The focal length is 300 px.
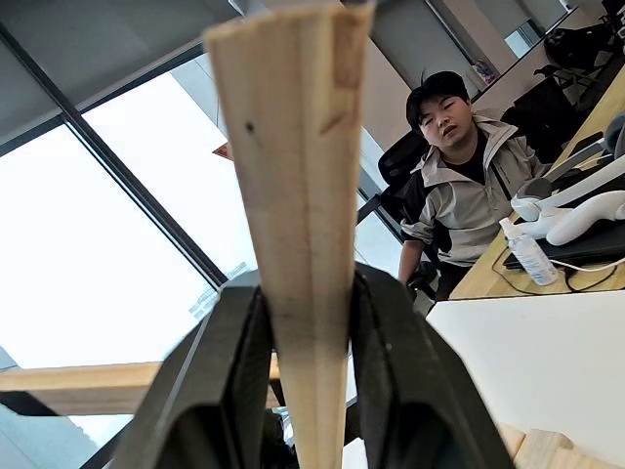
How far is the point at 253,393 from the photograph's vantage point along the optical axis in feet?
0.220

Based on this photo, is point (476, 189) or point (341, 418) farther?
point (476, 189)

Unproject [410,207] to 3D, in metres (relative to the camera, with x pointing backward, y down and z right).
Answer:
(-1.164, -0.175, 0.387)

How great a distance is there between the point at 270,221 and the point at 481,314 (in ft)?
2.066

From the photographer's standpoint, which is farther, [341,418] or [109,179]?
[109,179]

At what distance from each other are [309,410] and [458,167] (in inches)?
42.95

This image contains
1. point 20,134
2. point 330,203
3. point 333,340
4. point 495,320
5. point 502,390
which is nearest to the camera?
point 330,203

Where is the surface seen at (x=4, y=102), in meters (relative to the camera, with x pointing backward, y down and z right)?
(-1.286, -0.670, -1.373)

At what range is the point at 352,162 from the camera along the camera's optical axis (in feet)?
0.206

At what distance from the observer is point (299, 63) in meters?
0.053

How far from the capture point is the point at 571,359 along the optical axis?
38.0 cm

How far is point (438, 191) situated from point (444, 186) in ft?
0.084

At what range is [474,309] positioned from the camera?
0.609m

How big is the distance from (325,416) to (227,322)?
0.063 m

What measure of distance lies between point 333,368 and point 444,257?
3.812ft

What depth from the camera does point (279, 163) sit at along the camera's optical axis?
6.1 centimetres

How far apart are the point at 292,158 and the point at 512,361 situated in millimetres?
524

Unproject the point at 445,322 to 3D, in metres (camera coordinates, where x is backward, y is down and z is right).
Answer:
(-0.644, 0.153, 0.290)

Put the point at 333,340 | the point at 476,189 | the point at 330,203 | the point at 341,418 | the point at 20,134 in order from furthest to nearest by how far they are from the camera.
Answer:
1. the point at 20,134
2. the point at 476,189
3. the point at 341,418
4. the point at 333,340
5. the point at 330,203

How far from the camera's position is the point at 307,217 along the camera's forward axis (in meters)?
0.066

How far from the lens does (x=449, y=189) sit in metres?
1.027

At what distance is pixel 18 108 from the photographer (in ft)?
4.277
